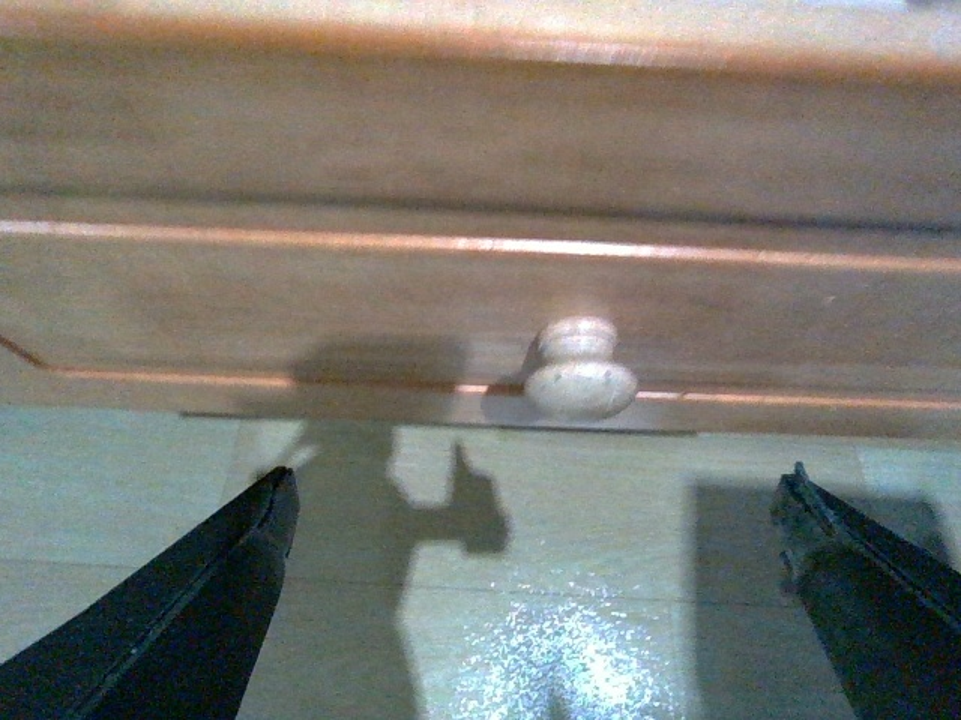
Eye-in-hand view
From the end effector fingertips to the round pale wooden knob seen at [581, 371] it is 2.9 cm.
